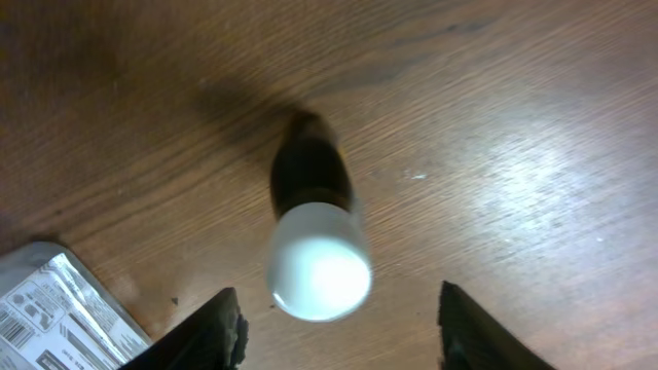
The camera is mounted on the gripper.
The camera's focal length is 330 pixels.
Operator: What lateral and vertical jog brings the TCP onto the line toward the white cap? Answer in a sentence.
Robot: Translate 2 mm to the left and 12 mm up.
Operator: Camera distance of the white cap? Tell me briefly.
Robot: 89 mm from the camera.
